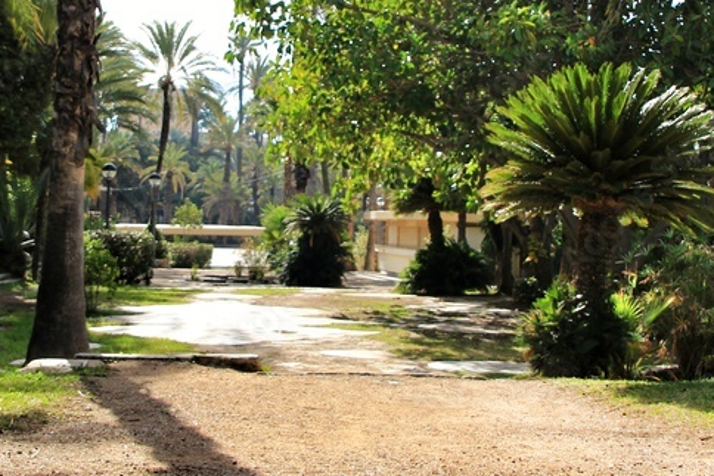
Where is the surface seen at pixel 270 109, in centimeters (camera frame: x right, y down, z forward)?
(-199, -295, 2388)

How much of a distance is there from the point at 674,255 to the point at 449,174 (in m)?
7.10

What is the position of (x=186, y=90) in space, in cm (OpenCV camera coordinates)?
(-1011, -875, 6136)

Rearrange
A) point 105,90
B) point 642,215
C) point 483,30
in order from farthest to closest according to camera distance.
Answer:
point 105,90
point 483,30
point 642,215

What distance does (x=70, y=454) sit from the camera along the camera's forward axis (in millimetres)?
6676

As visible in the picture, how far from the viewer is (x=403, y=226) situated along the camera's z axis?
4984 centimetres

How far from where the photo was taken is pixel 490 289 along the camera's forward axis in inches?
1188

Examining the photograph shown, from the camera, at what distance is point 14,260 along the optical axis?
85.2ft

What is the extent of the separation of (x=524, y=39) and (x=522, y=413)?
10.5 meters

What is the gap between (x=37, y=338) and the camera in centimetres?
1192

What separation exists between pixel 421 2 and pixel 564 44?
2.86 m

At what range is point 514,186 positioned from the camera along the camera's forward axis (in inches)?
472

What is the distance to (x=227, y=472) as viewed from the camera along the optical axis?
645cm

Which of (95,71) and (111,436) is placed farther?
(95,71)

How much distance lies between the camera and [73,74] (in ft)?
40.0

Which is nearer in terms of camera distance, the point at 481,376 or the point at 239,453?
the point at 239,453

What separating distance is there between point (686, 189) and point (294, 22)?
9.55m

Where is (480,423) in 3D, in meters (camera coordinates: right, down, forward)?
(0.96, 1.46, 8.45)

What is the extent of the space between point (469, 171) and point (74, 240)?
925 cm

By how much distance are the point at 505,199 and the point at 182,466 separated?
6.58 meters

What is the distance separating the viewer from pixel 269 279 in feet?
112

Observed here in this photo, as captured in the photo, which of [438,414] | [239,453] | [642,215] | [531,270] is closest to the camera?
[239,453]

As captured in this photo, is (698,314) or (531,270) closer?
(698,314)
